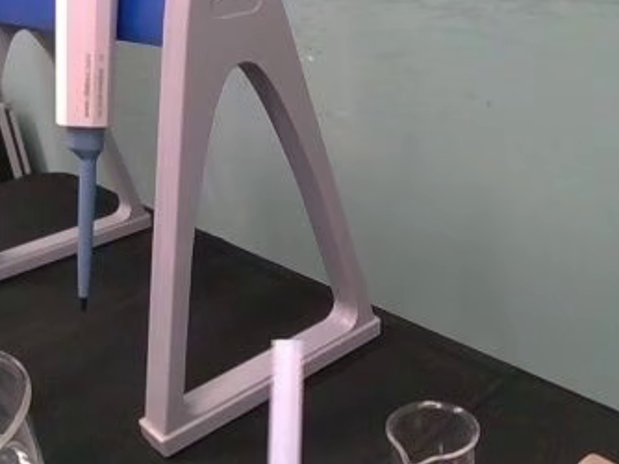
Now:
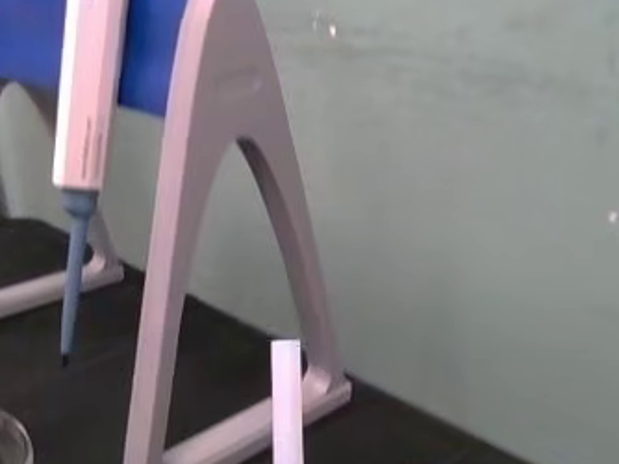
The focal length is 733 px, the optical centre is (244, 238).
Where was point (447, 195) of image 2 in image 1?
[482, 123]
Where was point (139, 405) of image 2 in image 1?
[156, 345]
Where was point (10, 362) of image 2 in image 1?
[37, 313]
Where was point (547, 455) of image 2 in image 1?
[596, 388]
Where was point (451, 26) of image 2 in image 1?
out of view
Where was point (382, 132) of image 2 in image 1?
[411, 61]
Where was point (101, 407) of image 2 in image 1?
[126, 352]
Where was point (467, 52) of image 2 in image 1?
out of view
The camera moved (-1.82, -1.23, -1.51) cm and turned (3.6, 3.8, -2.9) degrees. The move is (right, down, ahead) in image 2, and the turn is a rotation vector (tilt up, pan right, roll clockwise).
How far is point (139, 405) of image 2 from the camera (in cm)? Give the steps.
Same point in image 1: (156, 345)
Lens distortion: small
Corrected for the turn = (156, 345) rotated by (-3.6, -3.8, 2.9) degrees = (98, 388)
Parallax in x = 98 − 139 = -41 px
Pixels from centre = 98 − 244 = -146 px
Depth = (focal length × move right − pixels from centre × move ahead) / parallax = (733 × (-1.82) − (-146) × (-1.51)) / (-41) = (-1334.06 − 220.46) / (-41) = -1554.52 / (-41) = 37.9 cm
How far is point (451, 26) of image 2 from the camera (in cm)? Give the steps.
Same point in image 1: out of view, so can't triangulate
Depth ≈ 66.7 cm
